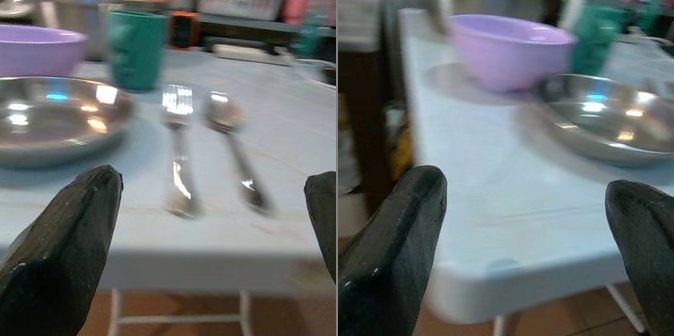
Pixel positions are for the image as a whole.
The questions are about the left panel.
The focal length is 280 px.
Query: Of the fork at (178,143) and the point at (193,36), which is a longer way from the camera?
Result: Probably the point at (193,36).
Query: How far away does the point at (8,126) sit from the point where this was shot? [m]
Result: 0.263m.
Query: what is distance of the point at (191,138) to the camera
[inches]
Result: It's 11.0in away.
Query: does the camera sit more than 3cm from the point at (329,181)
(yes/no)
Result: yes
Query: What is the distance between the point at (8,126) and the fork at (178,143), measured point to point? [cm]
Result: It comes to 15.5cm.
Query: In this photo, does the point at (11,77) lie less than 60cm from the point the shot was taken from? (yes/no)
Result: yes
